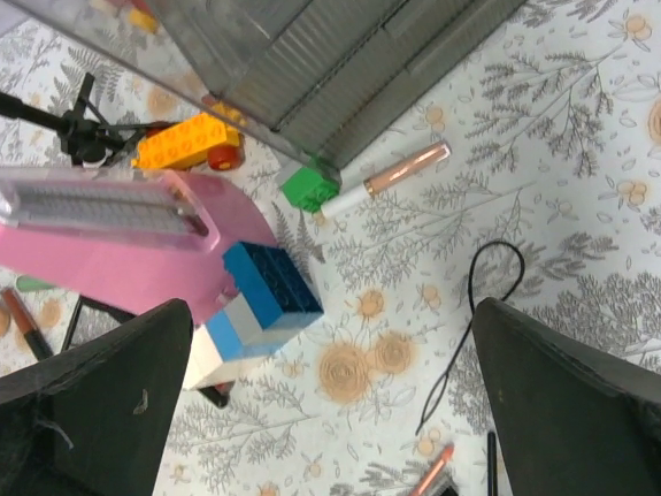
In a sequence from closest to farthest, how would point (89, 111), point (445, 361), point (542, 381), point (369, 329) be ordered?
1. point (542, 381)
2. point (445, 361)
3. point (369, 329)
4. point (89, 111)

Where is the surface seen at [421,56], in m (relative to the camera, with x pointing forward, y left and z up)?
(0.315, -0.058, 0.121)

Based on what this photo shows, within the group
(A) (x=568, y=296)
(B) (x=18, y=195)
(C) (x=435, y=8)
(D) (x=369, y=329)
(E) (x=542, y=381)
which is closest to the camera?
(E) (x=542, y=381)

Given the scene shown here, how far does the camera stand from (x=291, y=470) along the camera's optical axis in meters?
0.38

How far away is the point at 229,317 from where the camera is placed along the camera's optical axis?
0.35 meters

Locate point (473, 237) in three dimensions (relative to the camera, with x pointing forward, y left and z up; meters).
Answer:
(0.346, -0.099, 0.007)

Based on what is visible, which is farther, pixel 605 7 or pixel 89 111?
pixel 89 111

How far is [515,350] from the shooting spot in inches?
4.50

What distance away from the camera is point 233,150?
1.390 ft

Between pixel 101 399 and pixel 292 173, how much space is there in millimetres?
306

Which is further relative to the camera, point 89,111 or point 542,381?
point 89,111

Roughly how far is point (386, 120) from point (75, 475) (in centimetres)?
32.2

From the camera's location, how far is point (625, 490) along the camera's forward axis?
71 millimetres

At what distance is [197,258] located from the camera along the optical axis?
1.154 feet

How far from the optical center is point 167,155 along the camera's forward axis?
43.3 cm

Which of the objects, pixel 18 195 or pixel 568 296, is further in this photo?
pixel 568 296

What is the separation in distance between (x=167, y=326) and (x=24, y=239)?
18.1cm

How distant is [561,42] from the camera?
1.099ft

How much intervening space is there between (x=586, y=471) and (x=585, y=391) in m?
0.01

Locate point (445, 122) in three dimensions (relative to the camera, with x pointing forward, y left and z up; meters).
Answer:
(0.363, -0.084, 0.092)

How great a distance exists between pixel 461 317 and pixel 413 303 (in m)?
0.04

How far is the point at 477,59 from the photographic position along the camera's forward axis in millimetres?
358

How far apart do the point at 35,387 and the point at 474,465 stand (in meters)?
0.31
